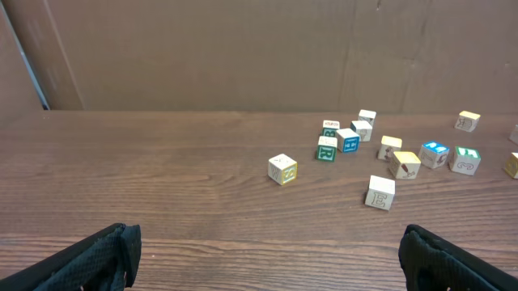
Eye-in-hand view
Interpolating halfway from the white printed cube at (281, 164) toward the cream cube at (391, 142), is the new point to the right or left of where you started?

right

Is the claim 'the cream cube at (391, 142) is not on the right side of the photo' correct?

no

If the butterfly cube at (434, 152) slid steadily rightward across the picture while the white printed cube at (281, 164) stayed put, would their side-to-side gap shrink at first?

no

